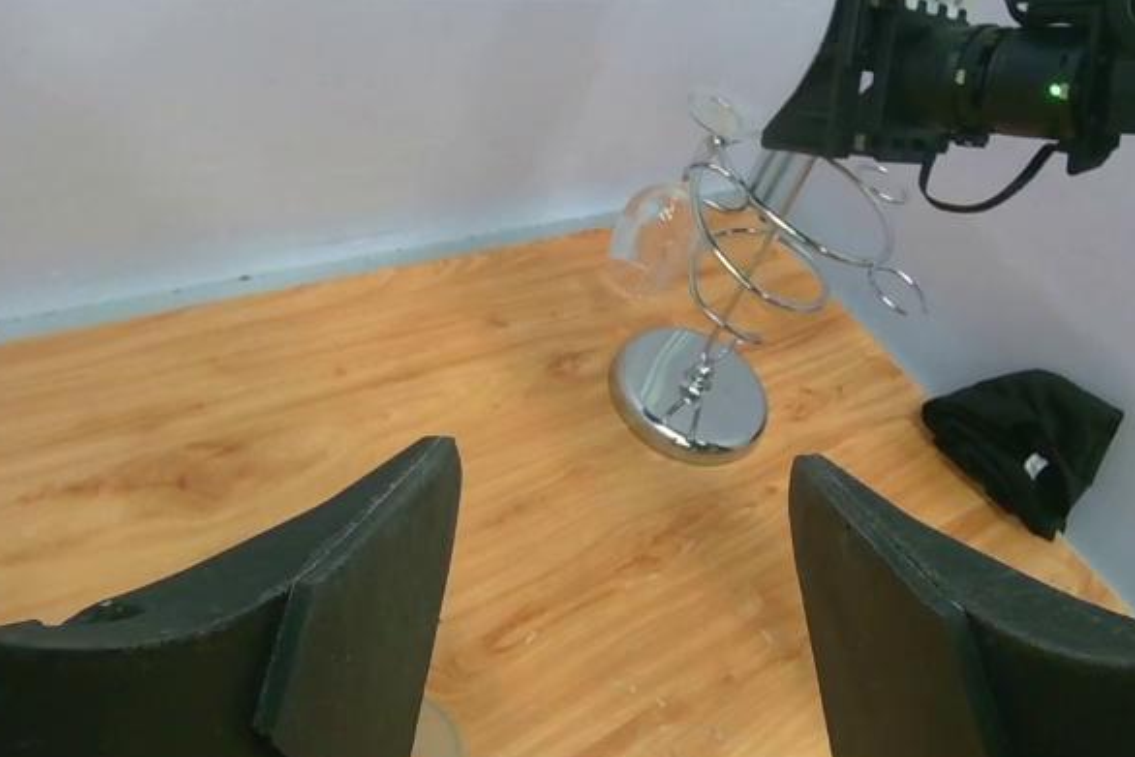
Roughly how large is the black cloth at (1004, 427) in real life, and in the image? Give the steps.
True size: about 15.1 cm
Edges: (951, 395), (1092, 480)
Size in the image = sqrt((1092 - 951)^2 + (480 - 395)^2) = 165 px
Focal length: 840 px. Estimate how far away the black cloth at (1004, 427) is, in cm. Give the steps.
Distance from the camera = focal length * true size / size in the image = 840 * 15.1 / 165 = 76.9 cm
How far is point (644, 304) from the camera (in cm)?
82.7
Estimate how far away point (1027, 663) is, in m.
0.061
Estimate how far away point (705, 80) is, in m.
0.861
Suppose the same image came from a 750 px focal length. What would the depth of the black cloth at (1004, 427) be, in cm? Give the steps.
Distance from the camera = focal length * true size / size in the image = 750 * 15.1 / 165 = 68.6 cm
